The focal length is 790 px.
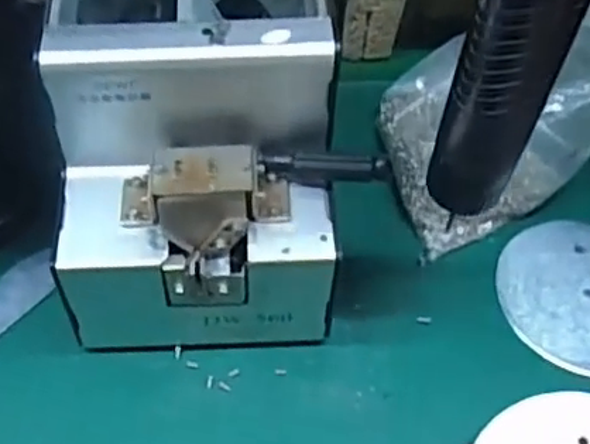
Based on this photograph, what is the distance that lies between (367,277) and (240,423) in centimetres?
10.6

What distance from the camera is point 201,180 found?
33.1 cm

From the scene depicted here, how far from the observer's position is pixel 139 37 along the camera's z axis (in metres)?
0.324

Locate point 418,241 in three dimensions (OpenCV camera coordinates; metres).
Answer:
(0.068, 0.010, 0.442)

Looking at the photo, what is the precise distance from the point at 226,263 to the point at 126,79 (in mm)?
91

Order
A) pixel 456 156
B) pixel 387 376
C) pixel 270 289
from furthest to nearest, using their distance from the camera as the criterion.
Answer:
pixel 387 376 > pixel 270 289 > pixel 456 156

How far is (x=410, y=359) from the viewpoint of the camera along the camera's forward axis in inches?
15.83

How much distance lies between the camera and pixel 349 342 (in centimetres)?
40.6

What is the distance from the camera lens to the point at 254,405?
15.04 inches

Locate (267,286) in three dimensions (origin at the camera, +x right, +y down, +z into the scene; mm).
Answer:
(-13, 29, 359)

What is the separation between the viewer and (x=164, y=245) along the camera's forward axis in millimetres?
340

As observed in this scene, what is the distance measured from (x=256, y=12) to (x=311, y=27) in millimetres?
87

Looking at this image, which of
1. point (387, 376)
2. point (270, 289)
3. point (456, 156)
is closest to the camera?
point (456, 156)

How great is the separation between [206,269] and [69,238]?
0.204 feet

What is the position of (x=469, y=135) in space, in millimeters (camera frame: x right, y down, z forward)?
(68, -34, 314)

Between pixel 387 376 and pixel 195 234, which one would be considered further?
pixel 387 376

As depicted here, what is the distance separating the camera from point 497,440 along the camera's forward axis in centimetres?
35.0

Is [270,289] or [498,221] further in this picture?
[498,221]

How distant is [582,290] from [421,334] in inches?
3.63

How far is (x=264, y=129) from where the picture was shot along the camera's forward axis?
1.200 ft

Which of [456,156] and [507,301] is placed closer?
[456,156]

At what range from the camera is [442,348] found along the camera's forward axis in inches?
16.06

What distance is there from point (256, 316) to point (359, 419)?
70 mm
